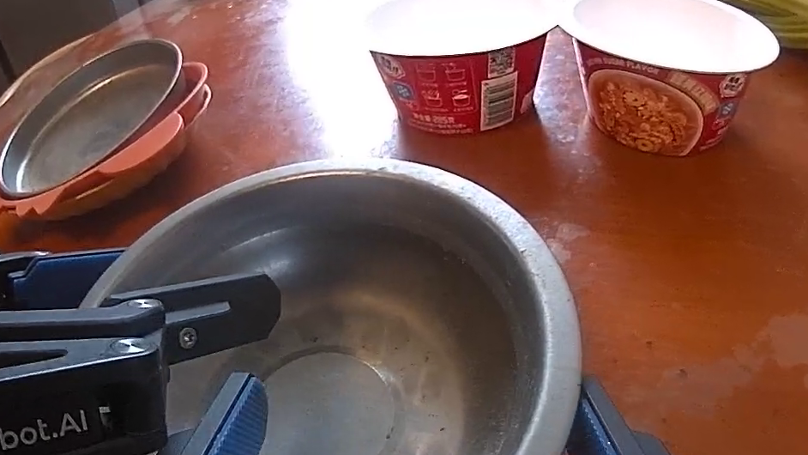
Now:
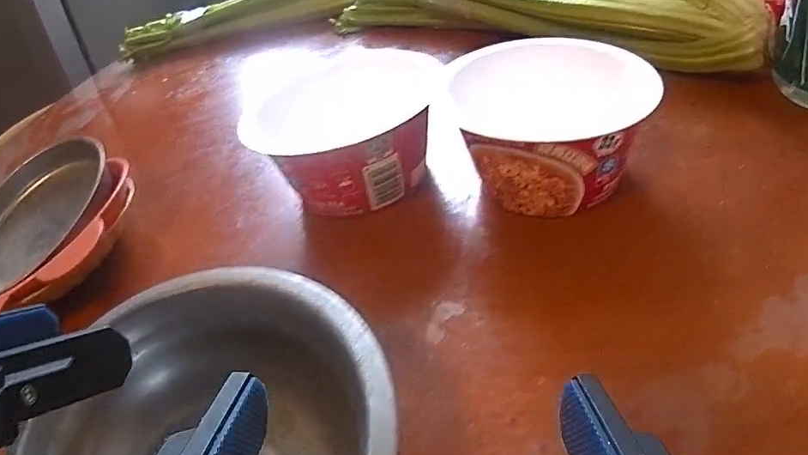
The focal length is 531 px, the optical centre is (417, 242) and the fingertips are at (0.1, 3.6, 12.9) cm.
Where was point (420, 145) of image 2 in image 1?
[535, 70]
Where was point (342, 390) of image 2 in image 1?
[492, 296]
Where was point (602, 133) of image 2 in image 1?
[730, 71]
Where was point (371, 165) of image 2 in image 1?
[491, 80]
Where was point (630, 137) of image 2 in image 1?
[747, 85]
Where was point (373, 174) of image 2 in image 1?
[490, 91]
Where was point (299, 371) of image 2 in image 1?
[426, 274]
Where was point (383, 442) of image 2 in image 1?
[564, 352]
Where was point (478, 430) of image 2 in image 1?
[614, 351]
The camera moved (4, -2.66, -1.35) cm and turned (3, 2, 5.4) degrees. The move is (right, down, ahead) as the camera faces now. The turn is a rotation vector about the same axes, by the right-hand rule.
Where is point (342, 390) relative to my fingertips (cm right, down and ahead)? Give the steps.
In image 1: (492, 296)
Lens distortion: small
Without the rotation = (492, 296) rotated by (-3, -2, -5.4) degrees = (480, 317)
Shift in x = 480 − 342 = 138 px
Pixels from centre = 480 − 417 = 63 px
Depth = (focal length × move right − pixels from centre × move ahead) / shift = (531 × 4 − 63 × (-1.35)) / 138 = (2124 − (-85.05)) / 138 = 2209.05 / 138 = 16.0 cm
Right of the camera = (x − centre x) × depth / focal length = (342 − 417) × 16.0 / 531 = -2.3 cm
Down from the camera = (y − centre y) × depth / focal length = (390 − 242) × 16.0 / 531 = 4.5 cm
From the fingertips = (right, down, depth) − fingertips = (-2.3, 4.5, 16.0) − (0.1, 3.6, 12.9) = (-2.4, 0.9, 3.1) cm
Between the fingers? no
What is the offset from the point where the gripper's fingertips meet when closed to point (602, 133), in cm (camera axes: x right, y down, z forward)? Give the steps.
In image 1: (730, 71)
Lens distortion: too large to triangulate
Estimated depth ≈ 19.4 cm
Right of the camera ≈ 7.2 cm
Down from the camera ≈ -4.2 cm
From the fingertips = (right, down, depth) − fingertips = (7.2, -4.2, 19.4) − (0.1, 3.6, 12.9) = (7.1, -7.8, 6.5) cm
Between the fingers? no
